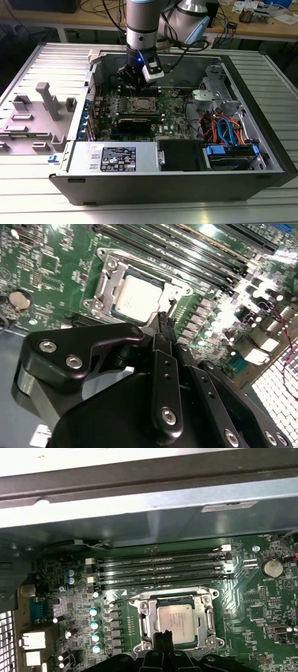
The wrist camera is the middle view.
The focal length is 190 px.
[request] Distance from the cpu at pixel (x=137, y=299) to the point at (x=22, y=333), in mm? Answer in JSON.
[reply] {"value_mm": 143}
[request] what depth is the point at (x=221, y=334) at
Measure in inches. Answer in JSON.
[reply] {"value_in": 9}
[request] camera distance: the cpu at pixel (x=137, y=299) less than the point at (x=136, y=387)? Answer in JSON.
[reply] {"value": false}
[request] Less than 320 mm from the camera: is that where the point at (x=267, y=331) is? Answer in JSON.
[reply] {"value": true}
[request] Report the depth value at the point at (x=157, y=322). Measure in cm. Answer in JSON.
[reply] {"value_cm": 15}
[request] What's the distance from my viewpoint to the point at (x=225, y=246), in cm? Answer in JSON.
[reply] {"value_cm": 17}
